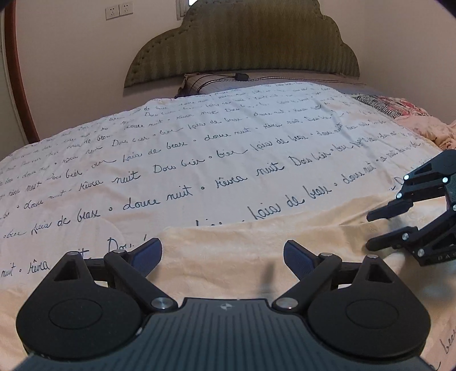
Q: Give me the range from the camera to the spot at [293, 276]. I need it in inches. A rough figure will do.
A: roughly 7 in
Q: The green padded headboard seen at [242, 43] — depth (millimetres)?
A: roughly 1170 mm
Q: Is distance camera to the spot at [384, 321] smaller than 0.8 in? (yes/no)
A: no
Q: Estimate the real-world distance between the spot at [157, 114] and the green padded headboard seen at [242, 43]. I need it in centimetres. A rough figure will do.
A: roughly 109 cm
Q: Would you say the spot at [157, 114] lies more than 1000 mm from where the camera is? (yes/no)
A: no
